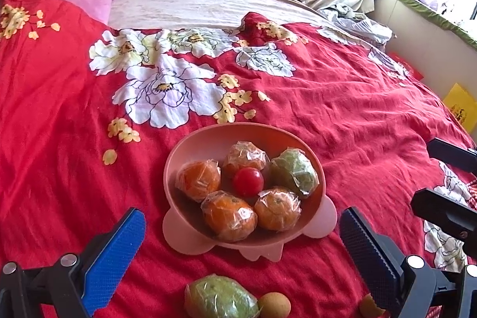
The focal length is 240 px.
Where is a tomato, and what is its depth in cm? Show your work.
Pixel: (248, 180)
Endpoints: (232, 181), (263, 181)
Apparent size = 263 - 232 = 31 px
Actual size: about 2.7 cm
Distance from the camera = focal length * actual size / apparent size = 240 * 2.7 / 31 = 20.9 cm
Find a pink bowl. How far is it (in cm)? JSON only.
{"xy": [187, 233], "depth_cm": 18.3}
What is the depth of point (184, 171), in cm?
20.9
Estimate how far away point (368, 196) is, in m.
0.233
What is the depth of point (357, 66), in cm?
46.2
